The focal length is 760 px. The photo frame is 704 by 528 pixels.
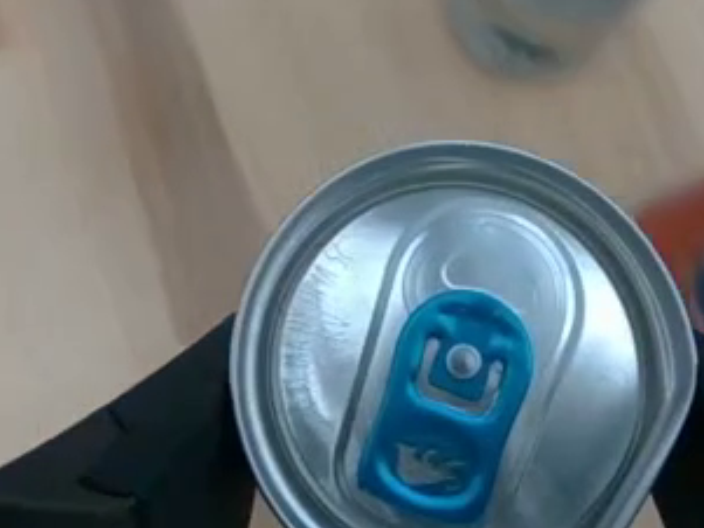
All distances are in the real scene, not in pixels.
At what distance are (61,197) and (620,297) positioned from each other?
236mm

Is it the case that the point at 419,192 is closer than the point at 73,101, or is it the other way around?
the point at 419,192

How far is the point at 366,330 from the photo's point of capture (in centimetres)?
9.0

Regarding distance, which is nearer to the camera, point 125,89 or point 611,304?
point 611,304

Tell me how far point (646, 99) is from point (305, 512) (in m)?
0.20

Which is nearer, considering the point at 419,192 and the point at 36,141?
the point at 419,192

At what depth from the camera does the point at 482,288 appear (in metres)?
0.09

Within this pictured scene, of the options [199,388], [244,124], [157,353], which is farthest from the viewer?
[157,353]

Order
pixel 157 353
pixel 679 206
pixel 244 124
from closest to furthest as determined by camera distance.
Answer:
pixel 679 206, pixel 244 124, pixel 157 353

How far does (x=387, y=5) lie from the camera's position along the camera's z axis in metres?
0.24

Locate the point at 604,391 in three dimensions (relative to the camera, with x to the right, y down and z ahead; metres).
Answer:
(0.029, 0.015, 0.088)

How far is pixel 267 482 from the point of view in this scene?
8.5 centimetres

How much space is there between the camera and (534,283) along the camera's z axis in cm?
9.0

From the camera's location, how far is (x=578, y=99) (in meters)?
0.24

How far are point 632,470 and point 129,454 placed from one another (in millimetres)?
55

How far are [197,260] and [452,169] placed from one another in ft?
0.65

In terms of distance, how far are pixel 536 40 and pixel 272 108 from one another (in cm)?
8.4

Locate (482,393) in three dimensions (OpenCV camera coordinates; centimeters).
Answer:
(1.5, 1.5, 8.7)

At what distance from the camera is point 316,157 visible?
23.6cm

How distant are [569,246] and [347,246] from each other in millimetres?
27

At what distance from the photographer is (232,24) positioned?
0.24 metres

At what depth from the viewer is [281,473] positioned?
0.281ft

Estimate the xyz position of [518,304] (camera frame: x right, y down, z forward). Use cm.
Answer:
(2.0, 0.5, 8.9)
